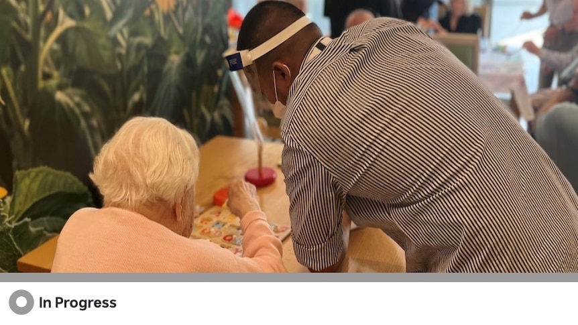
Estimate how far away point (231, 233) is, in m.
1.641
